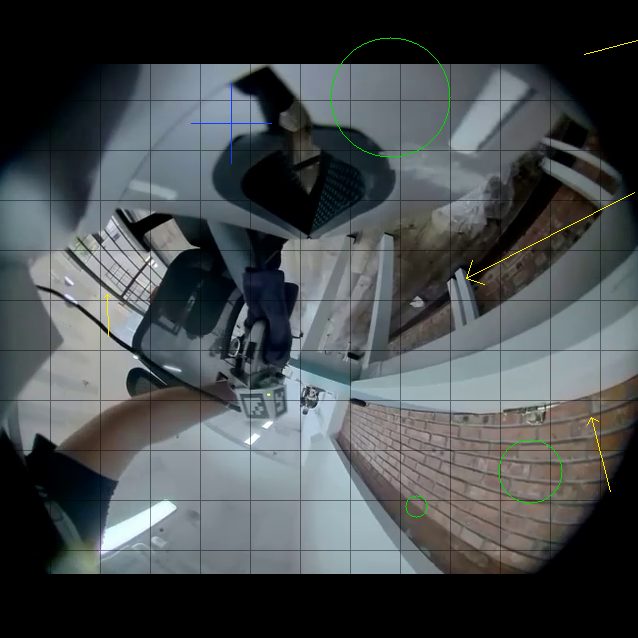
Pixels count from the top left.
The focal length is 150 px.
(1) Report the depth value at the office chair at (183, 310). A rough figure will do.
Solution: 19 in
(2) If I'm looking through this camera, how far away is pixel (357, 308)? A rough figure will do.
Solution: 56 in
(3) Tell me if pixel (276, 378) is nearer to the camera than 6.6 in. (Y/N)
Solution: N
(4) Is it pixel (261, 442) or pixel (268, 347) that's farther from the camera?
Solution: pixel (261, 442)
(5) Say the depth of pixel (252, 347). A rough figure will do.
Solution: 11 in
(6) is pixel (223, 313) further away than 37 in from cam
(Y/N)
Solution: N
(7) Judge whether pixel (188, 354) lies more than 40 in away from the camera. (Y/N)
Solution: N
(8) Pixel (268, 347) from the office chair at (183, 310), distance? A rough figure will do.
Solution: 18 in
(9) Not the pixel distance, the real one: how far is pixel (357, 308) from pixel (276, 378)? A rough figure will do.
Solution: 49 in
